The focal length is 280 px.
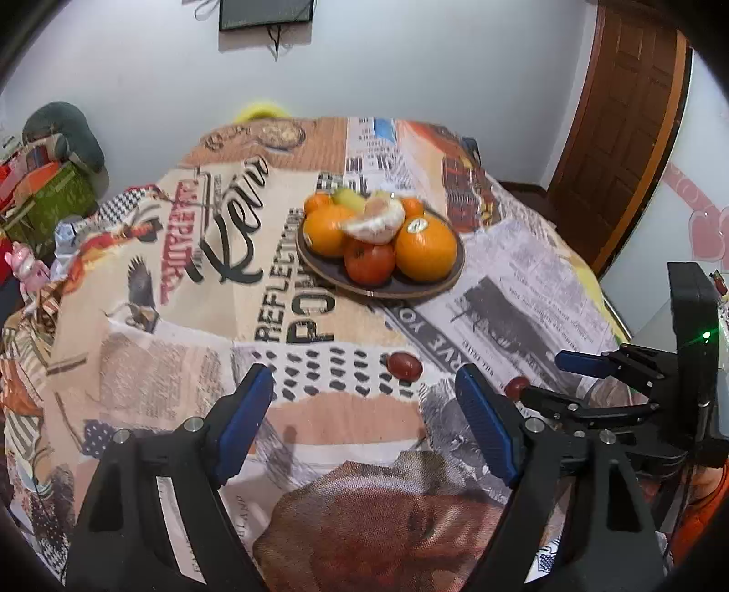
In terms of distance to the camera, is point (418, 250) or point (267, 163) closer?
point (418, 250)

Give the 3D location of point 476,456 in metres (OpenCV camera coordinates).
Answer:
(0.077, 0.113, 0.160)

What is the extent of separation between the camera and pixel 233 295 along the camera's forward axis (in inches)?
9.93

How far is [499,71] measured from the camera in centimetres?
110.3

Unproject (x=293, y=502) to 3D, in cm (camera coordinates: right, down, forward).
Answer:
(-4.4, 12.8, 13.2)

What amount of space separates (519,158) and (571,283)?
1.835 m

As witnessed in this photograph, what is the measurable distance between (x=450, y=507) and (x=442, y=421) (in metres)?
0.066

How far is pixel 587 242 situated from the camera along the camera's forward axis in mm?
1563

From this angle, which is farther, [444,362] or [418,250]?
[418,250]

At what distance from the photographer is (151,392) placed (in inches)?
6.35

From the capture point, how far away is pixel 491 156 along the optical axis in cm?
159.3

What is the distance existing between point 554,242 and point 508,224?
0.094 m

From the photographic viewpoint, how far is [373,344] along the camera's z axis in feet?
0.764

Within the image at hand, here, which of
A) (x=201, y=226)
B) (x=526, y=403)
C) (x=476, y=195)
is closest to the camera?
(x=526, y=403)

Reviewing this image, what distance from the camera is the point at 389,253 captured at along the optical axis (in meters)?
0.254

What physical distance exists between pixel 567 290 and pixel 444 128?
0.549 m

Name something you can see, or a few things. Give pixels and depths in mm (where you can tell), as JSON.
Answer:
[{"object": "dark plate", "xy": [328, 273], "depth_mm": 263}, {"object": "peeled mandarin", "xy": [376, 223], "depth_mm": 232}, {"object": "red tomato", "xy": [369, 262], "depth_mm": 248}, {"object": "wooden door", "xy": [629, 114]}]

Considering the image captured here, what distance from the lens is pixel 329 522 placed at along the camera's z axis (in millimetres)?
124
